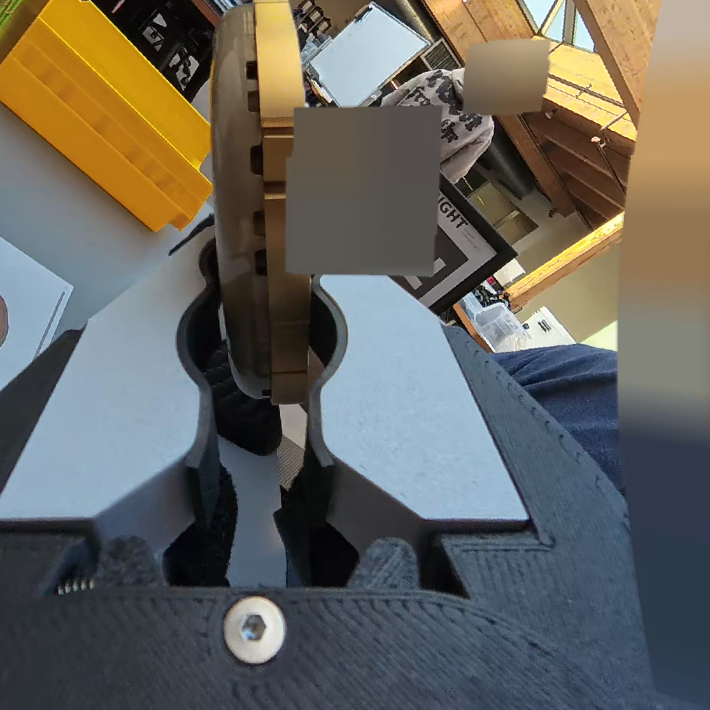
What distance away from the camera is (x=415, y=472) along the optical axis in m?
0.075

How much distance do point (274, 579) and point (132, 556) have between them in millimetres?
433

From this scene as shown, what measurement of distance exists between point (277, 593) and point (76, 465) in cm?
3.3

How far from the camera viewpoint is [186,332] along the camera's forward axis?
91 millimetres

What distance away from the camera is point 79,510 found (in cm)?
6.4

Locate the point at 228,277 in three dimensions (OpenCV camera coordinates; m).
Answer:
(-0.026, -0.016, 0.099)

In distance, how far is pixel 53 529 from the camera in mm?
62

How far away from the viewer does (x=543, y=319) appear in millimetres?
4494

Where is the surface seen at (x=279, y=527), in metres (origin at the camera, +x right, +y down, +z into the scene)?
(-0.076, 0.155, 0.505)

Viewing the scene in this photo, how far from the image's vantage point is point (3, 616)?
5.4 cm

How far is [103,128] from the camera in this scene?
49.5 cm

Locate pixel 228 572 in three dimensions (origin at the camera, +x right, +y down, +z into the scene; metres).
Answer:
(-0.103, 0.163, 0.418)

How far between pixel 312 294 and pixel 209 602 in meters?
0.061

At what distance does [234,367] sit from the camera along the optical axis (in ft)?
0.386

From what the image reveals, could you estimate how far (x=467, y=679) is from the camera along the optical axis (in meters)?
0.055
